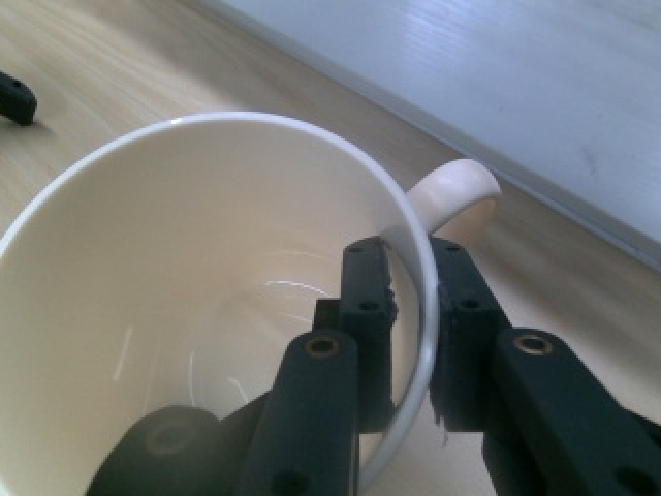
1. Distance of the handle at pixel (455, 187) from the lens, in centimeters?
12.9
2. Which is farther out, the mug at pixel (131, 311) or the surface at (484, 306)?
mug at pixel (131, 311)
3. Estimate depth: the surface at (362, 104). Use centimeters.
23.7
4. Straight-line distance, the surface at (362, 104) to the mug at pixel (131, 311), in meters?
0.153
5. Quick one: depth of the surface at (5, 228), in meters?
0.217
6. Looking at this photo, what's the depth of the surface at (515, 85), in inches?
8.4
